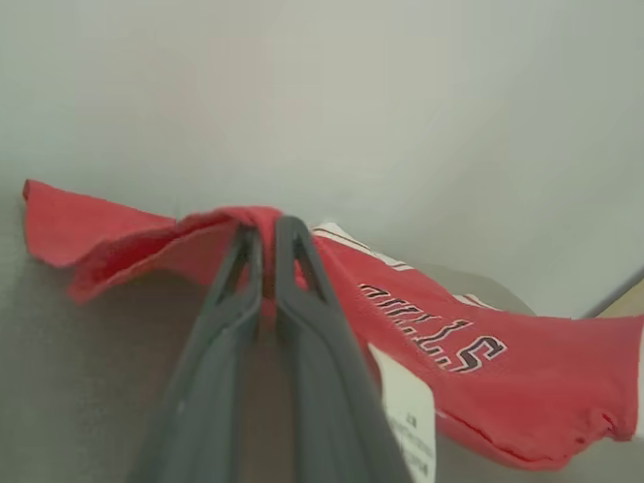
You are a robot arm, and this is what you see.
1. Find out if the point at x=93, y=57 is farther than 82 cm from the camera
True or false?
false
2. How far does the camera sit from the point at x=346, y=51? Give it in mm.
roughly 503 mm
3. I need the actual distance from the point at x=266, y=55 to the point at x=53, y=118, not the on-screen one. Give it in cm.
roughly 21.7 cm
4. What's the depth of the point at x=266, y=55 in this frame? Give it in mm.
roughly 462 mm
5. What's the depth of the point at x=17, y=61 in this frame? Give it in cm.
roughly 35.5 cm
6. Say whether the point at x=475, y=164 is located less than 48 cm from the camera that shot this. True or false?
false
